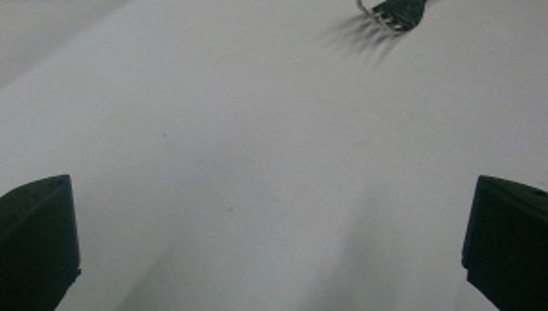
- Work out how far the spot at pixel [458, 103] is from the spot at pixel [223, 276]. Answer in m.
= 0.139
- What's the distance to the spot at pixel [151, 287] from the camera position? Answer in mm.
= 116
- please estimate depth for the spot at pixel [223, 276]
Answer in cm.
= 12.3
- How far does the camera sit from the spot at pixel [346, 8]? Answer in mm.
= 228
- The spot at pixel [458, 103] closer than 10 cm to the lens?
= nope
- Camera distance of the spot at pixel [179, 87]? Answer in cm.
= 16.7
